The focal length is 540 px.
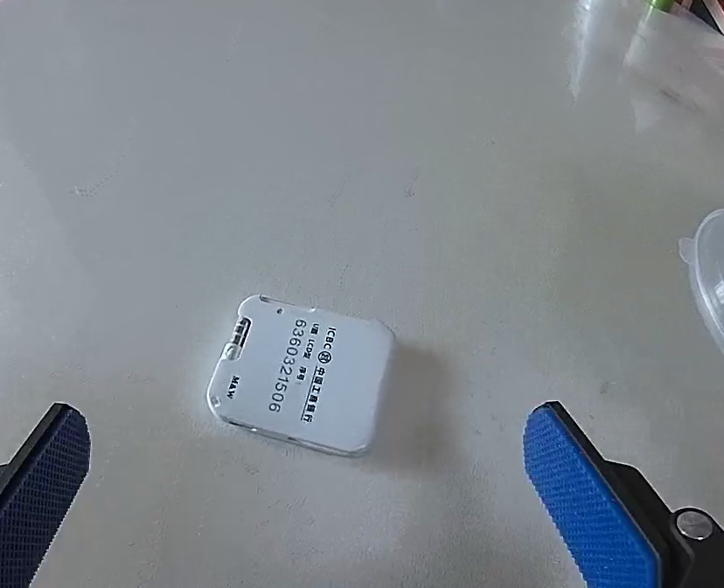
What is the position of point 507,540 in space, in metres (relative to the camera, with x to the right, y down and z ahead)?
(0.041, 0.067, 0.133)

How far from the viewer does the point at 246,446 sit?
0.463ft

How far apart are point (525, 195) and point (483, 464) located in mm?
104

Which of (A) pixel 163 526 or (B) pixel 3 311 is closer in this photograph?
(A) pixel 163 526

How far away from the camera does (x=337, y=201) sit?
0.19 meters

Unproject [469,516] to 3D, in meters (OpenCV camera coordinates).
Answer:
(0.030, 0.061, 0.136)

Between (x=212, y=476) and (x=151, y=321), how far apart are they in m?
0.05

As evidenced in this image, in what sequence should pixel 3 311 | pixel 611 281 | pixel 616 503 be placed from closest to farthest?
1. pixel 616 503
2. pixel 3 311
3. pixel 611 281

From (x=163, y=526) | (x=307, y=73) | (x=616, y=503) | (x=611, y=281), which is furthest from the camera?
(x=307, y=73)

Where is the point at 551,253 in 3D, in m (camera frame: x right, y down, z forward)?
(0.068, -0.014, 0.184)

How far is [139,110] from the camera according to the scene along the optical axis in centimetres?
20.8

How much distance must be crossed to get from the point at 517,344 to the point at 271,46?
17.7 cm

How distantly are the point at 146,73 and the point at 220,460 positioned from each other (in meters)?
0.18

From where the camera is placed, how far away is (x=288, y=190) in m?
0.19

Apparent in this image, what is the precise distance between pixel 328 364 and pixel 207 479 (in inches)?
1.81

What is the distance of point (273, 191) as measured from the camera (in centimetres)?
18.8

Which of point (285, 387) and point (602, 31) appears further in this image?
point (602, 31)

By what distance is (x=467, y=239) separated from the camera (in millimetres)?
184

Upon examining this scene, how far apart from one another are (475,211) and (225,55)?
5.48 inches

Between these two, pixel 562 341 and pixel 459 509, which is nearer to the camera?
pixel 459 509

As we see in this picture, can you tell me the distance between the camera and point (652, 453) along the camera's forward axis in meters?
0.15

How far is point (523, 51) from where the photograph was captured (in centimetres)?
25.1

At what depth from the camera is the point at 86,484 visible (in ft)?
0.43
